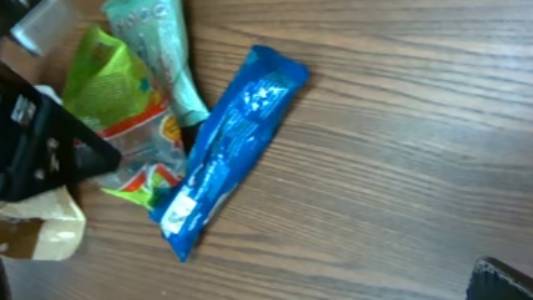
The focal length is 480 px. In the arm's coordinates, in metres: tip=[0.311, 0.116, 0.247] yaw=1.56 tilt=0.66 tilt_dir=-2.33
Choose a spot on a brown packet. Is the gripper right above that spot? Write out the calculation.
Brown packet: pixel (30, 228)
Where the gripper would land: (429, 161)
Gap right in the image ≈ -0.368 m
Gap up in the image ≈ -0.085 m
Image right, in the arm's axes = (cos(yaw), sin(yaw)) = (cos(1.56), sin(1.56)) = (0.011, 1.000)
Image up, in the arm's axes = (-sin(yaw), cos(yaw)) = (-1.000, 0.011)
Move = gap right × image right + gap up × image up = -0.368 × (0.011, 1.000) + (-0.085) × (-1.000, 0.011) = (0.081, -0.369) m
Target = tip + move = (0.311, 0.116) + (0.081, -0.369) = (0.392, -0.253) m
Length of the move = √(0.081² + (-0.369)²) = 0.378 m
Lined up (within 0.02 m)? 0.378 ≥ 0.02, so no
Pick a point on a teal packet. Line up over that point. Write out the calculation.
Teal packet: pixel (145, 14)
Where the gripper would land: (429, 161)
Gap right in the image ≈ -0.219 m
Gap up in the image ≈ 0.114 m
Image right, in the arm's axes = (cos(yaw), sin(yaw)) = (cos(1.56), sin(1.56)) = (0.011, 1.000)
Image up, in the arm's axes = (-sin(yaw), cos(yaw)) = (-1.000, 0.011)
Move = gap right × image right + gap up × image up = -0.219 × (0.011, 1.000) + 0.114 × (-1.000, 0.011) = (-0.116, -0.218) m
Target = tip + move = (0.311, 0.116) + (-0.116, -0.218) = (0.195, -0.102) m
Length of the move = √((-0.116)² + (-0.218)²) = 0.247 m
Already lined up (within 0.02 m)? 0.247 ≥ 0.02, so no
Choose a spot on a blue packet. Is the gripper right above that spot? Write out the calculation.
Blue packet: pixel (236, 130)
Where the gripper would land: (429, 161)
Gap right in the image ≈ -0.131 m
Gap up in the image ≈ 0.019 m
Image right, in the arm's axes = (cos(yaw), sin(yaw)) = (cos(1.56), sin(1.56)) = (0.011, 1.000)
Image up, in the arm's axes = (-sin(yaw), cos(yaw)) = (-1.000, 0.011)
Move = gap right × image right + gap up × image up = -0.131 × (0.011, 1.000) + 0.019 × (-1.000, 0.011) = (-0.020, -0.131) m
Target = tip + move = (0.311, 0.116) + (-0.020, -0.131) = (0.291, -0.015) m
Length of the move = √((-0.020)² + (-0.131)²) = 0.133 m
Lined up (within 0.02 m)? 0.133 ≥ 0.02, so no
